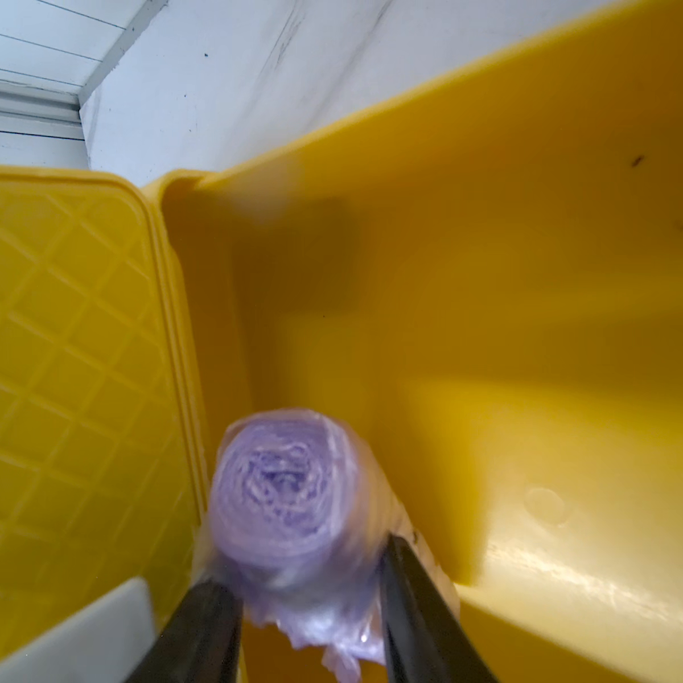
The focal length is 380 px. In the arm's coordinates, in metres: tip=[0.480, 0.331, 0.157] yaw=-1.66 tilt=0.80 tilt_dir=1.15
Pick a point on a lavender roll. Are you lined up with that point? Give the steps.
Lavender roll: pixel (280, 491)
Going straight down, the gripper lands at: (312, 559)
Offset right in the image ≈ -0.002 m
Offset up in the image ≈ 0.021 m
Image right, in the arm's axes = (cos(yaw), sin(yaw)) = (cos(-1.66), sin(-1.66)) = (-0.089, -0.996)
Image up, in the arm's axes = (-sin(yaw), cos(yaw)) = (0.996, -0.089)
Move = offset right · image right + offset up · image up = -0.002 · (-0.089, -0.996) + 0.021 · (0.996, -0.089) = (0.021, 0.000) m
Goal = tip + move = (0.480, 0.331) + (0.021, 0.000) = (0.501, 0.331) m
Distance to move = √(0.021² + 0.000²) = 0.021 m
Lined up (within 0.02 m)? 0.021 ≥ 0.02, so no
